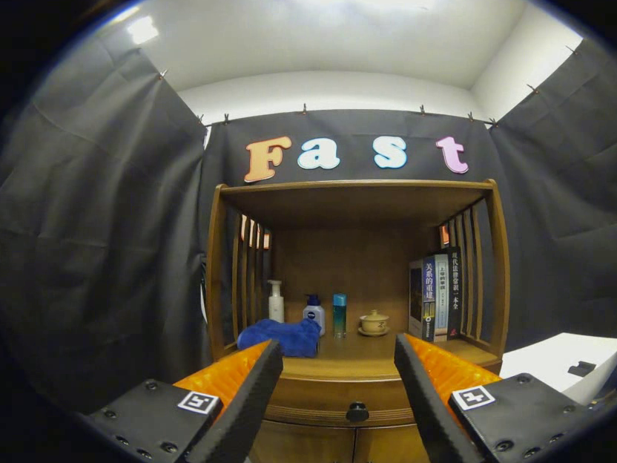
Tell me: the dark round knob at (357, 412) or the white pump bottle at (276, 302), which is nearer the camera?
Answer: Of the two, the dark round knob at (357, 412) and the white pump bottle at (276, 302), the one nearest the camera is the dark round knob.
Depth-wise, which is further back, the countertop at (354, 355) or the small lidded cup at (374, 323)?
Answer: Comparing the small lidded cup at (374, 323) and the countertop at (354, 355), the more distant object is the small lidded cup.
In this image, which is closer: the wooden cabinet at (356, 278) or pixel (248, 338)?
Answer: Depth-wise, of the wooden cabinet at (356, 278) and pixel (248, 338), the nearer is pixel (248, 338).
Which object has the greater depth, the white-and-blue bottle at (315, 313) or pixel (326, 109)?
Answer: As for the white-and-blue bottle at (315, 313) and pixel (326, 109), the farther away is pixel (326, 109).
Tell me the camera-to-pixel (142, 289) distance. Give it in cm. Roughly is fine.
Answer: Pixel (142, 289) sits 86 cm from the camera.
